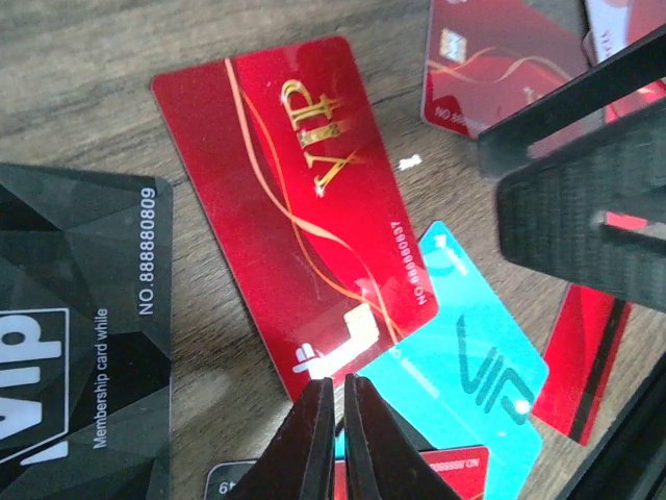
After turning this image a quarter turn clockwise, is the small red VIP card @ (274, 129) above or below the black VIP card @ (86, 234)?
below
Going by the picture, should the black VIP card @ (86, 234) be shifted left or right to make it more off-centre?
left
